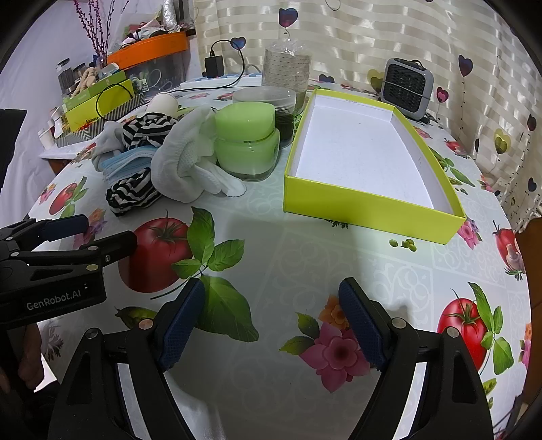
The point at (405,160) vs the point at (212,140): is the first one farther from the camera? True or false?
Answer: True.
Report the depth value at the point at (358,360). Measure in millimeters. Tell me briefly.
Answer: Roughly 91 mm.
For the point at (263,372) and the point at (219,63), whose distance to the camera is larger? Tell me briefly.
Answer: The point at (219,63) is the farther one.
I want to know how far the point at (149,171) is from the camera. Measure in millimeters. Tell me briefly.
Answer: It's about 162 mm away.
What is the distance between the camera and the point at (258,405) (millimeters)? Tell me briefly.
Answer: 78 mm.
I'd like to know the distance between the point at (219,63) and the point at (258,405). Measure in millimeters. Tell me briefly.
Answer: Straight line: 666 mm.
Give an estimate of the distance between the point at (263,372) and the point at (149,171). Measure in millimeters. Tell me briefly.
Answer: It comes to 180 mm.
